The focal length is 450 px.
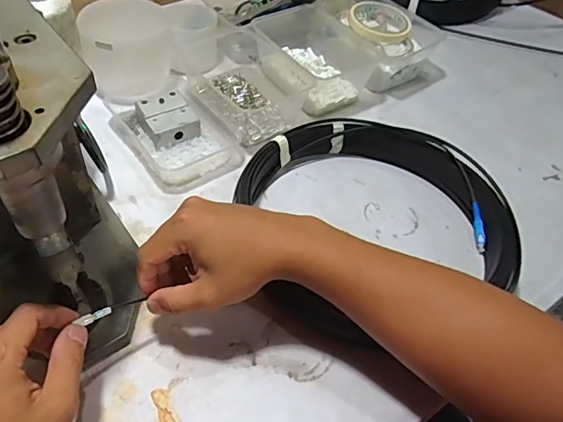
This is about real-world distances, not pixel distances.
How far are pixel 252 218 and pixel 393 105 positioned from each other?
0.399 m

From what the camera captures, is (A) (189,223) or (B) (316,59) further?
(B) (316,59)

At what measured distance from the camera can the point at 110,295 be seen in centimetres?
40.9

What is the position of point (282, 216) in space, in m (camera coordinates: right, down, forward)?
(0.000, 0.005, 0.368)

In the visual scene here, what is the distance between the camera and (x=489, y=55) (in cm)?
77.9

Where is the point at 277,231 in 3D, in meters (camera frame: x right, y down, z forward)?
(-0.004, 0.016, 0.349)

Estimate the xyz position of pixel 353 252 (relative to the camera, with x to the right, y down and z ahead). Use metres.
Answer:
(0.053, 0.032, 0.355)

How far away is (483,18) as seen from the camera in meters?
0.864

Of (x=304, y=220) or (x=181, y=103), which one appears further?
(x=181, y=103)

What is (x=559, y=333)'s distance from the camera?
1.070 feet

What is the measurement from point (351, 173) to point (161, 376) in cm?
32.7

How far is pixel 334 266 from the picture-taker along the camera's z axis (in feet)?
1.113

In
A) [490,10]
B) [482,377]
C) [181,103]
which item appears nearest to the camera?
[482,377]

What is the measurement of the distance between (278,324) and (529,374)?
196 millimetres

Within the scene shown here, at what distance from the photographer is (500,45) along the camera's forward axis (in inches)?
31.60

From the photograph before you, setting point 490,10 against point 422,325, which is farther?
point 490,10

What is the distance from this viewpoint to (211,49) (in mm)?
684

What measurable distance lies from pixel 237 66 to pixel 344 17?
18.2 centimetres

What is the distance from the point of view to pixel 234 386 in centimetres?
38.2

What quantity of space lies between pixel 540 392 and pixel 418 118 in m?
0.425

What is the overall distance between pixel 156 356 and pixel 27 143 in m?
0.228

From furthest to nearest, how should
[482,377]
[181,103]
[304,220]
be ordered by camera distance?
[181,103] > [304,220] > [482,377]

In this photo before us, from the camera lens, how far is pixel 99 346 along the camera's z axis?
0.385 meters
